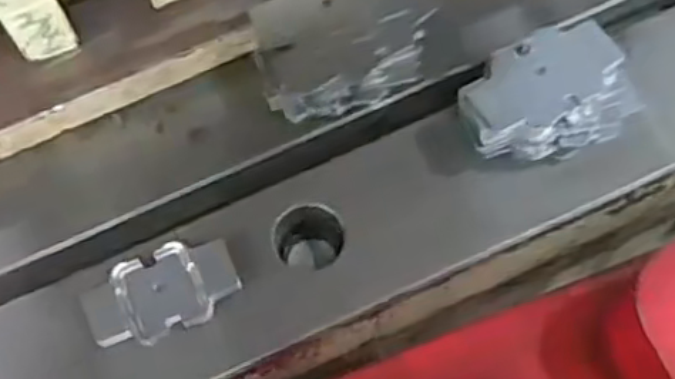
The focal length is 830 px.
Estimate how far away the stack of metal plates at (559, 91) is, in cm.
58.1
